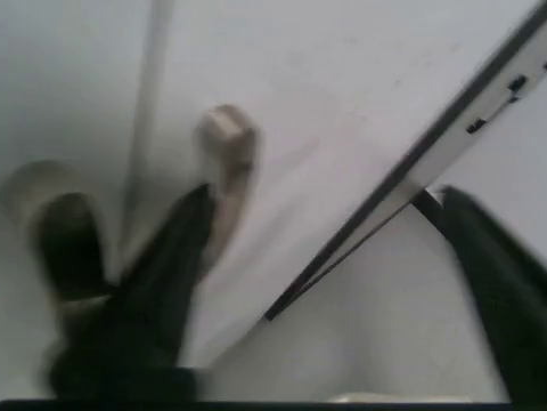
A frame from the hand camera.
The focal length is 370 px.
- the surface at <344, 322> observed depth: 0.971 m
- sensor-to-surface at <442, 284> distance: 1.210 m
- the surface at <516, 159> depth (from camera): 1.058 m
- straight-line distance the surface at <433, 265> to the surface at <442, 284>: 0.071 m
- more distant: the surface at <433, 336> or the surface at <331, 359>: the surface at <433, 336>
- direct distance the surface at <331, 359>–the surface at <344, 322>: 0.112 m
